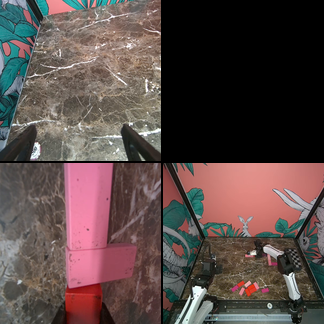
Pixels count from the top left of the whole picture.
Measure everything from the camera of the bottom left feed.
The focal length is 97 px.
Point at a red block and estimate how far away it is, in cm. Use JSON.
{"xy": [83, 297], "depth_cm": 7.5}
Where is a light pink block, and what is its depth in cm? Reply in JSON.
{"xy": [100, 264], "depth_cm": 7.9}
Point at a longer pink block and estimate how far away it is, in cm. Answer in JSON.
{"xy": [88, 206], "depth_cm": 6.4}
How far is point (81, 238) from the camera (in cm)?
6.8
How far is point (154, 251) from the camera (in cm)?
11.4
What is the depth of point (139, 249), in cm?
10.6
